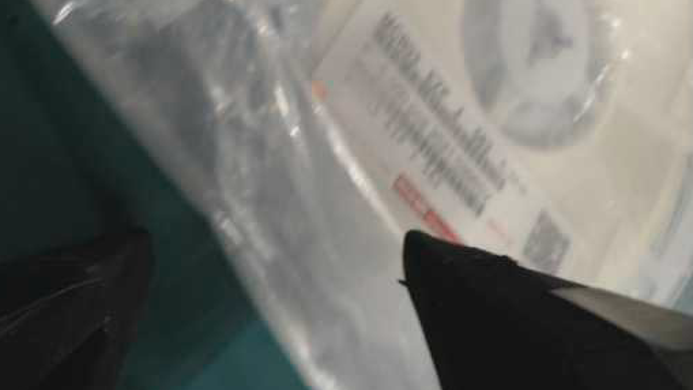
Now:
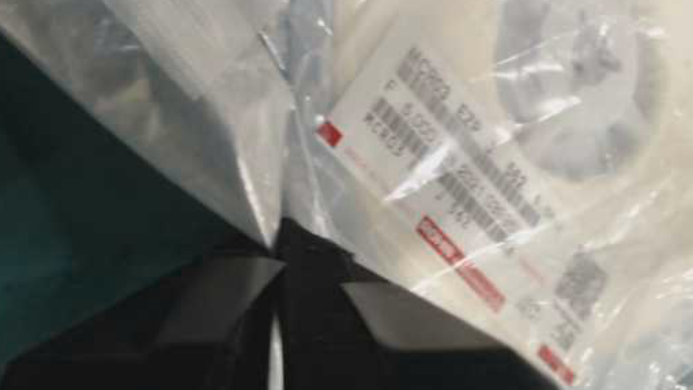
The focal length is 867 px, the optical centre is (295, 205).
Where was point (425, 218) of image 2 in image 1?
[401, 176]
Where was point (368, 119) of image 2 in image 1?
[347, 79]
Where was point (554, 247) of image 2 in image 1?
[520, 206]
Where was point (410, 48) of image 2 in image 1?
[384, 14]
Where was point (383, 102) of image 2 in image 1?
[360, 64]
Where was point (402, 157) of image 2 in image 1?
[378, 117]
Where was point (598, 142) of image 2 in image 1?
[555, 113]
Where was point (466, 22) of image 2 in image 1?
out of view
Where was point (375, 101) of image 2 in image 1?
[353, 63]
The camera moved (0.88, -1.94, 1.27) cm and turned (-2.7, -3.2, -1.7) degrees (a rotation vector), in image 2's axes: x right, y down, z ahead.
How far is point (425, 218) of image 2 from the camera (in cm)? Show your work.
Same point in image 1: (401, 176)
Lens distortion: small
Without the rotation = (401, 176) rotated by (2.7, 3.2, 1.7) degrees = (452, 138)
Parallax in y = 138 - 218 = -80 px
Pixels from centre = 138 - 205 = -67 px
Depth = (focal length × move down - pixels from centre × move ahead) / parallax = (867 × (-1.94) - (-67) × 1.27) / (-80) = (-1681.98 - (-85.09)) / (-80) = -1596.89 / (-80) = 20.0 cm
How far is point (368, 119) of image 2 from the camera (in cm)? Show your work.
Same point in image 1: (347, 79)
Lens distortion: small
Without the rotation = (347, 79) rotated by (2.7, 3.2, 1.7) degrees = (401, 39)
Parallax in y = 39 - 119 = -80 px
Pixels from centre = 39 - 205 = -166 px
Depth = (focal length × move down - pixels from centre × move ahead) / parallax = (867 × (-1.94) - (-166) × 1.27) / (-80) = (-1681.98 - (-210.82)) / (-80) = -1471.16 / (-80) = 18.4 cm
